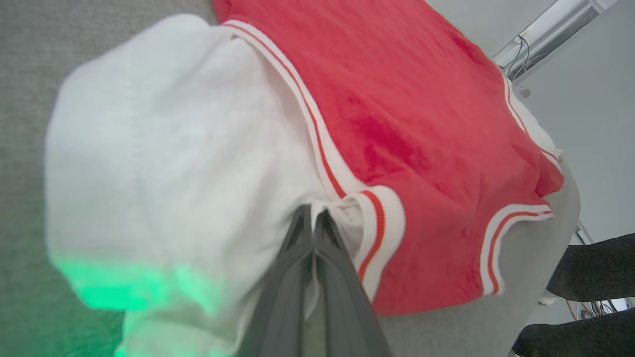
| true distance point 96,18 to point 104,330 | 107 mm |
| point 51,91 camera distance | 69 mm |
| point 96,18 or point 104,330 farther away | point 96,18 |
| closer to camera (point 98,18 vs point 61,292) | point 61,292 |
